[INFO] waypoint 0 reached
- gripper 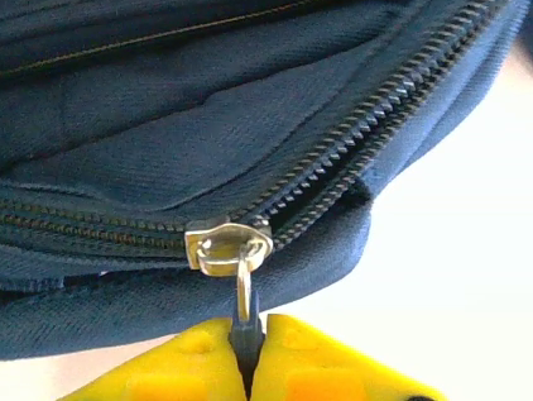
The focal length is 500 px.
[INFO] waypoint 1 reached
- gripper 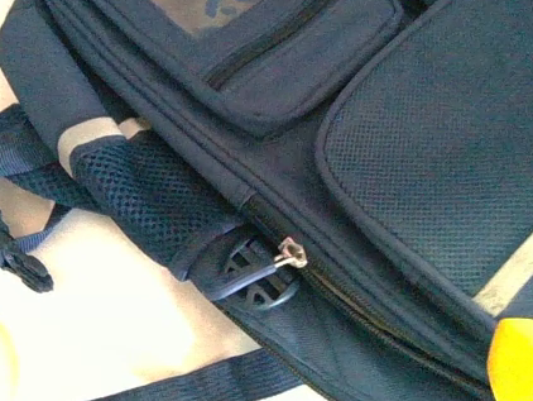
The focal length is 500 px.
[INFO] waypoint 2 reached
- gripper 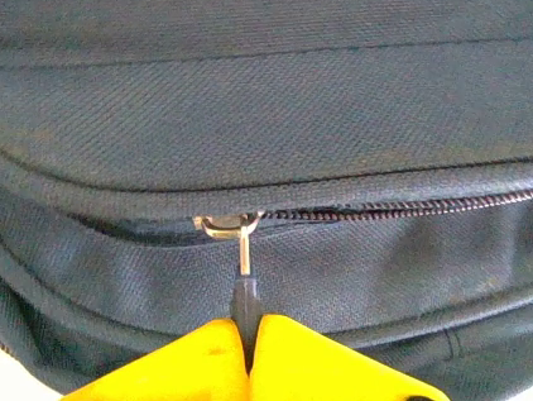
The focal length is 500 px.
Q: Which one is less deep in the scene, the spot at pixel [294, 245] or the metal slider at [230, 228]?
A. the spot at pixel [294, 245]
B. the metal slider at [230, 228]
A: B
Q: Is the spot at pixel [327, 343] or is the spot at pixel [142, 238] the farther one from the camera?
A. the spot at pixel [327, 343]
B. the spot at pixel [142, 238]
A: B
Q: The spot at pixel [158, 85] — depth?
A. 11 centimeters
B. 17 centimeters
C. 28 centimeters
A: A
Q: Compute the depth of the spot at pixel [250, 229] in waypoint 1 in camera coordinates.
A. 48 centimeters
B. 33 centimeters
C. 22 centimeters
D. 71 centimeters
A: C
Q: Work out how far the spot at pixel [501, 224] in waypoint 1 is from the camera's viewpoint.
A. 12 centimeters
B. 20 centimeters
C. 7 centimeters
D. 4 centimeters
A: B
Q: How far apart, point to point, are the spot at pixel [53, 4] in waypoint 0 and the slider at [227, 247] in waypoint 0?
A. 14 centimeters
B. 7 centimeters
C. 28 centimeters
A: A
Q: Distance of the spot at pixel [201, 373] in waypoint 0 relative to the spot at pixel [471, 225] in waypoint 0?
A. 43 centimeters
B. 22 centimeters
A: B
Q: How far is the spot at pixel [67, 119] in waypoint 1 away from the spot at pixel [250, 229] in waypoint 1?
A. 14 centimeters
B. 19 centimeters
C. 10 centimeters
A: C
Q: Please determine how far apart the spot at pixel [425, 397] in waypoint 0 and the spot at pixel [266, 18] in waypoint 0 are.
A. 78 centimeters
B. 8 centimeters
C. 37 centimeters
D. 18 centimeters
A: D
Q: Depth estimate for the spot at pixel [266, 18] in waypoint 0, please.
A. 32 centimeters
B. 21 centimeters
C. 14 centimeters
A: B
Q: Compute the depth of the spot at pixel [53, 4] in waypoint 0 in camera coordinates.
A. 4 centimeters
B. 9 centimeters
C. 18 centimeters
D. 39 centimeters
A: C
